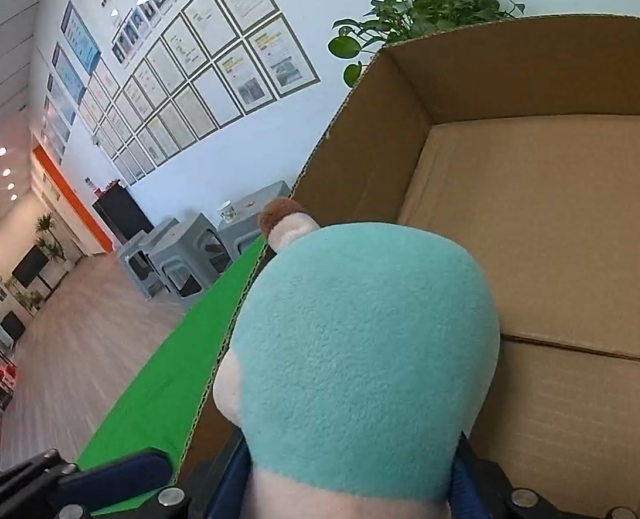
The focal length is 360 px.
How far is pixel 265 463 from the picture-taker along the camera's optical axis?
83mm

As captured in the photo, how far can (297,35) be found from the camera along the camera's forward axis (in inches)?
47.04

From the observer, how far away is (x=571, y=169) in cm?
17.5

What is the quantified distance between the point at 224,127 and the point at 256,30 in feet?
2.09

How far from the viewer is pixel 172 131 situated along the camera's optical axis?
2.04 meters

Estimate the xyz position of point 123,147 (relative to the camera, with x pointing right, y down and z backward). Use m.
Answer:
(-1.573, -0.979, -2.511)

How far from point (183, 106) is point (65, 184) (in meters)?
3.51

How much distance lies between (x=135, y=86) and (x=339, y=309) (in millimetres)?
2446

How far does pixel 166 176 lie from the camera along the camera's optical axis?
2481 millimetres

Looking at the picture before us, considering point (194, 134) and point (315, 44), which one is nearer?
point (315, 44)

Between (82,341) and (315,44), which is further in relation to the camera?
(82,341)

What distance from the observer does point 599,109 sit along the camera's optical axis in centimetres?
17.9

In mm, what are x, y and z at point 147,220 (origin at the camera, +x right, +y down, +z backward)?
(-1624, -431, -3124)

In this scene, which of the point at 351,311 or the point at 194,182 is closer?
the point at 351,311

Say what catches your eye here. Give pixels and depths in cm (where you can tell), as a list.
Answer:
- box floor (608, 254)
- toy (362, 371): 8.6 cm

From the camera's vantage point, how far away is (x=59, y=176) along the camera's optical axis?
12.937 ft

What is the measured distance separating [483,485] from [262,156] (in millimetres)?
1863

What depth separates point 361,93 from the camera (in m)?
0.23
